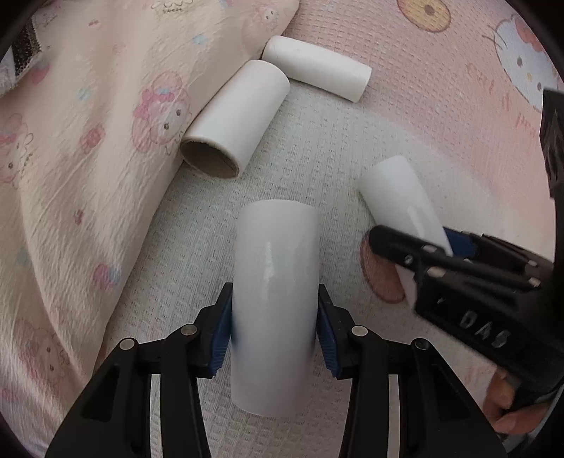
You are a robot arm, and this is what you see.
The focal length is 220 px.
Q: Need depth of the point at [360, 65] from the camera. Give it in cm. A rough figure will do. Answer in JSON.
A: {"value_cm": 15}
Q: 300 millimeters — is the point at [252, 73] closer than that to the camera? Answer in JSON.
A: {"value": true}
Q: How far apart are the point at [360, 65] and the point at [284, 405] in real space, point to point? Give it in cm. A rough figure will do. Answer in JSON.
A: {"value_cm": 26}
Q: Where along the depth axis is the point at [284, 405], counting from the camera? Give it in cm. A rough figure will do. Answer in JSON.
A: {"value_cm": 8}
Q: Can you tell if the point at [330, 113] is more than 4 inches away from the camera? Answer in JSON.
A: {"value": true}
